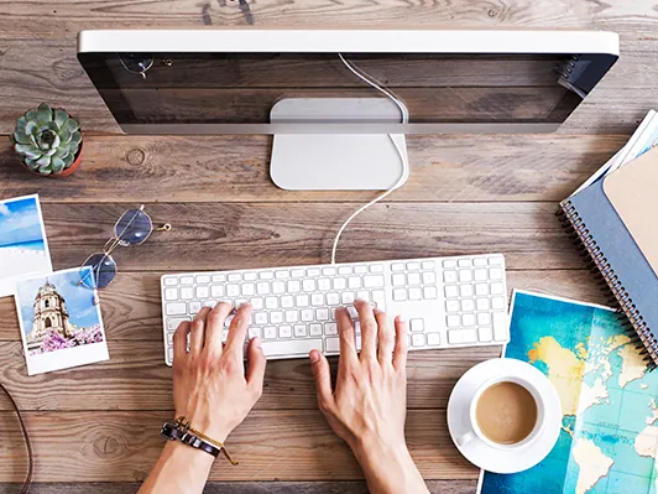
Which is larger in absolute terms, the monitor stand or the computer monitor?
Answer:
the computer monitor
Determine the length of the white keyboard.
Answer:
42.0 cm
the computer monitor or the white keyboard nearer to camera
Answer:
the computer monitor
